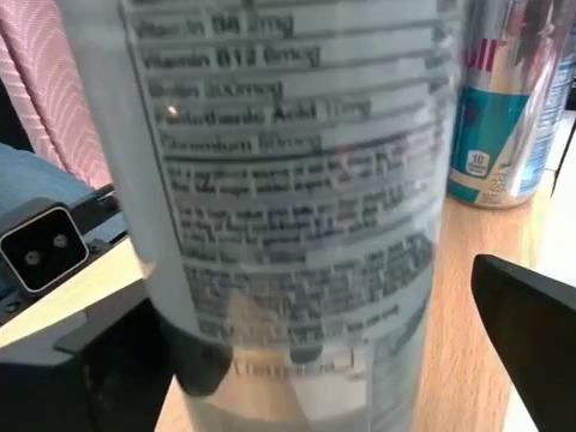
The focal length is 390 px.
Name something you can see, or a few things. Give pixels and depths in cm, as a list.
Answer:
- can (297, 205): 5.2 cm

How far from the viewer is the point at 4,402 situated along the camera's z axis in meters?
0.047

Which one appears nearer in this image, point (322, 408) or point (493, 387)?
point (322, 408)

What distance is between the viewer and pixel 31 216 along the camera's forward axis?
0.232m

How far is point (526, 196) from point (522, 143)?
1.38 inches

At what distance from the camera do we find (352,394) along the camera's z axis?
0.071 meters

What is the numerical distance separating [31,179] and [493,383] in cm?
59.1

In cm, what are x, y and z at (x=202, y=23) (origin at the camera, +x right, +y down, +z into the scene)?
(-1.0, -2.2, 4.4)

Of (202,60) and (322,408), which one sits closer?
(202,60)

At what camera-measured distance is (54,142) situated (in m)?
1.514

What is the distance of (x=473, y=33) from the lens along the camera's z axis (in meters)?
0.163

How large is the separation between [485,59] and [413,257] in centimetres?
13.7

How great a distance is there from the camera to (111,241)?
293 mm

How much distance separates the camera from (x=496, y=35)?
6.11 inches

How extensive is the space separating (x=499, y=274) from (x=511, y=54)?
10.8 cm

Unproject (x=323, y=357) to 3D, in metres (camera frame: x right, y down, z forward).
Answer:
(0.006, 0.023, 0.065)

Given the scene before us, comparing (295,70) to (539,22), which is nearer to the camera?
(295,70)

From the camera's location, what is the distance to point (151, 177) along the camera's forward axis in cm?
5.4
